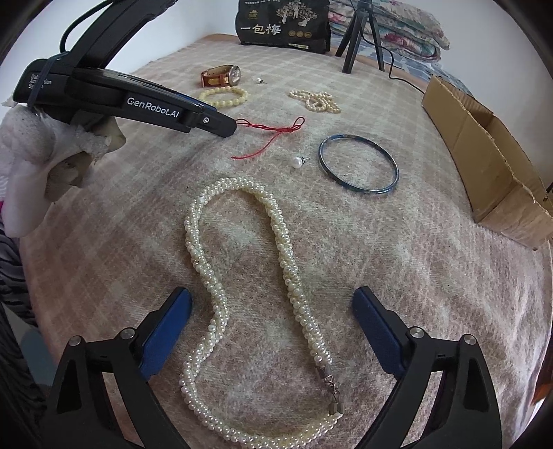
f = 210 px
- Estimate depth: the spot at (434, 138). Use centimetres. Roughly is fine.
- 19 centimetres.
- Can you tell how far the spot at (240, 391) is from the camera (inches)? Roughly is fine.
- 3 inches.
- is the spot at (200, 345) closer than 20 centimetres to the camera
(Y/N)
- Y.
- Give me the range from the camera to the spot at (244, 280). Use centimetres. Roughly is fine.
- 11 centimetres.
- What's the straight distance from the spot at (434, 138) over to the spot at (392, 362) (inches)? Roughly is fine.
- 10 inches.
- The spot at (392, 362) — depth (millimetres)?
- 61 millimetres.
